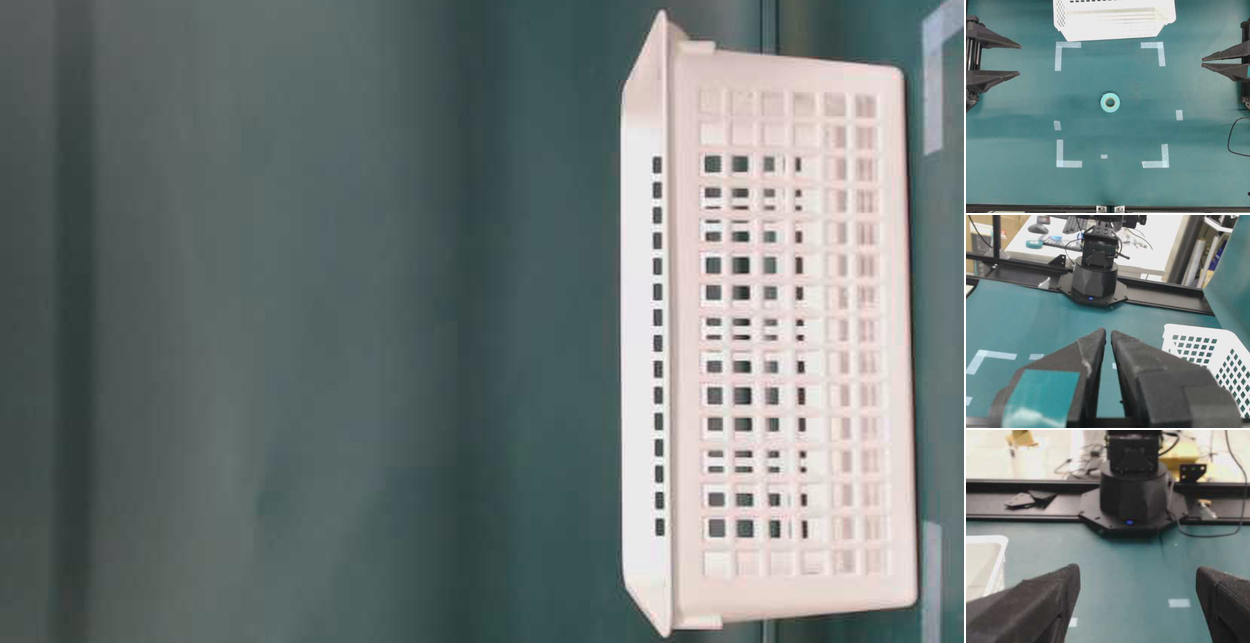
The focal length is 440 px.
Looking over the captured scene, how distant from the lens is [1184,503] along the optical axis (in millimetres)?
839

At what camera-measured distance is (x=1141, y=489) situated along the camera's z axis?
0.754 metres

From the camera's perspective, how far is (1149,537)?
0.757m

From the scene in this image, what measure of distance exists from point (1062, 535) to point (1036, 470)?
4.935 feet

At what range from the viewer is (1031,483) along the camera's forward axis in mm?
937

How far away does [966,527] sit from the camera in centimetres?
78.9

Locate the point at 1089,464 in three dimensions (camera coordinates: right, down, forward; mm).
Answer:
(-113, -436, 2653)

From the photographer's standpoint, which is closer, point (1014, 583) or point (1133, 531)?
point (1014, 583)

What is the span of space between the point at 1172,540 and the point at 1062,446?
8.757 feet

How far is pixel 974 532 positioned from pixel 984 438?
10.190ft

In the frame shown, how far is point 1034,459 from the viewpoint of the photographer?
7.123 feet

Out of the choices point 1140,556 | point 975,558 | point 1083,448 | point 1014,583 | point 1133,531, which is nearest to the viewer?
point 975,558

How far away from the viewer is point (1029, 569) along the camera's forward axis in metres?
0.672

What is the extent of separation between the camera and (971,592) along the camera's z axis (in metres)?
0.539

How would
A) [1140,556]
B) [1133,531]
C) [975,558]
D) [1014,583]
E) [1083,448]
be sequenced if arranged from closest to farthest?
[975,558], [1014,583], [1140,556], [1133,531], [1083,448]

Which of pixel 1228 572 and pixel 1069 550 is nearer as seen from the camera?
pixel 1228 572

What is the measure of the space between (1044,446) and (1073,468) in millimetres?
505

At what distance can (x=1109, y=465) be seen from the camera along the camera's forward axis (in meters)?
0.770

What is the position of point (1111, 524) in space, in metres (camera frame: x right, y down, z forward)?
(0.005, -0.020, 0.759)

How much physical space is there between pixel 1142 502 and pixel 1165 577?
0.550 feet

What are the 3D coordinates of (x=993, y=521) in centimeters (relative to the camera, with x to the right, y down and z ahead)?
(-21.0, -2.7, 81.1)

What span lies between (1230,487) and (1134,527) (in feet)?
0.927

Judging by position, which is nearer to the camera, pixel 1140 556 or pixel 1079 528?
pixel 1140 556
